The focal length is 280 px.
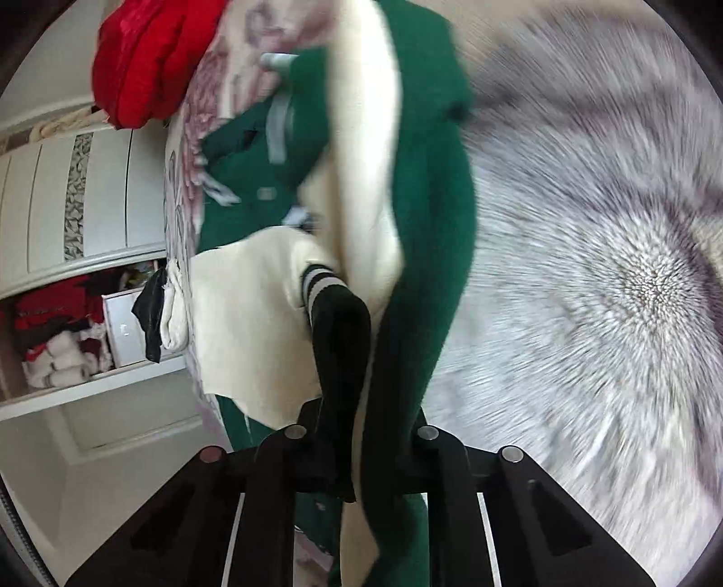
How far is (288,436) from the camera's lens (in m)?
0.073

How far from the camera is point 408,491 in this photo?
67 millimetres

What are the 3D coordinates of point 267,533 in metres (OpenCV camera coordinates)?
(-0.020, 0.049, 0.042)

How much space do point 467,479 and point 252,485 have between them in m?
0.054

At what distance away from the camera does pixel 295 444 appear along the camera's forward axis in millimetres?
72

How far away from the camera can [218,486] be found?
56mm

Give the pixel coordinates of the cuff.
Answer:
(338, 325)

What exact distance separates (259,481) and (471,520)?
0.171 feet

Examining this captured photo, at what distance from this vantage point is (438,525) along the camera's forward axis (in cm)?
4.8

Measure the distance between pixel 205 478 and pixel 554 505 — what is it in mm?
93

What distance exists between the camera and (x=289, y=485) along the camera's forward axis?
6.1 cm

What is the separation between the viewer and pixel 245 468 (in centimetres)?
6.6

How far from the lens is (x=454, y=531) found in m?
0.042

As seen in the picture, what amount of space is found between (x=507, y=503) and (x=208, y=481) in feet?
0.256

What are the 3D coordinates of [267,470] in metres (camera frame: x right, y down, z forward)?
(-0.025, 0.043, 0.061)
